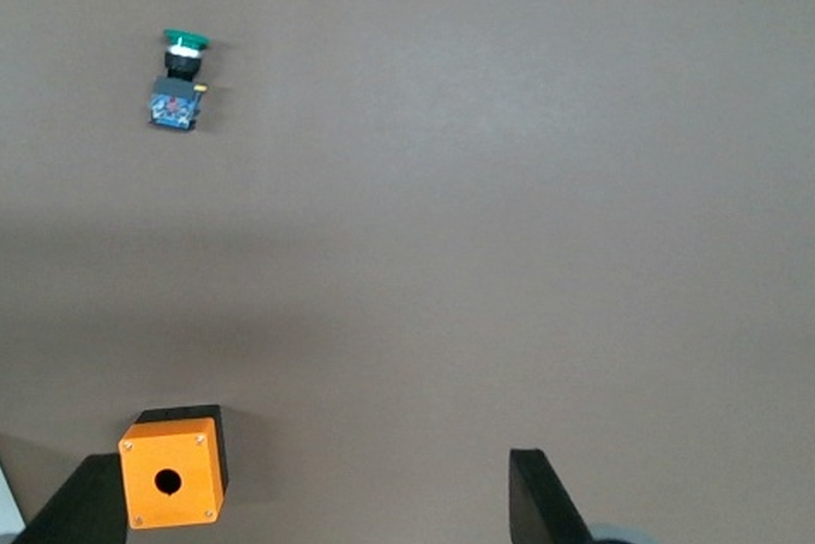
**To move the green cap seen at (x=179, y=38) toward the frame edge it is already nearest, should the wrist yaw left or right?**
Right.

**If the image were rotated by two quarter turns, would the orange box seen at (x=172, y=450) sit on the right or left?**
Right.

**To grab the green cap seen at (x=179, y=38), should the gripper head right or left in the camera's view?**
Left.

